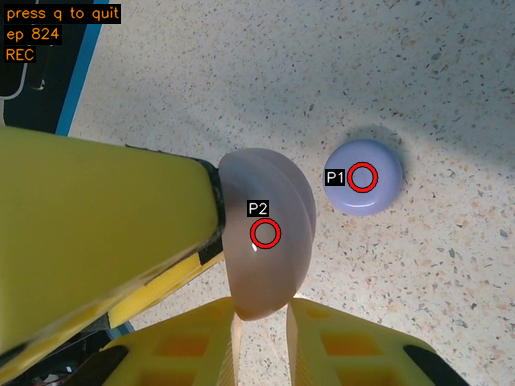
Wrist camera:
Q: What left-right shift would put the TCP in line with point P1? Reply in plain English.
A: It comes to 6.1 centimetres right.
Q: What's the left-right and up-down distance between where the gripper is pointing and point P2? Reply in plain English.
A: That's 0.0 centimetres right and 2.9 centimetres up.
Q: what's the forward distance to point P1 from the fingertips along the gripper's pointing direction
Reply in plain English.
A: 10.9 centimetres from the fingertips.
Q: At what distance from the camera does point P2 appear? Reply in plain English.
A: Close to 7.8 centimetres.
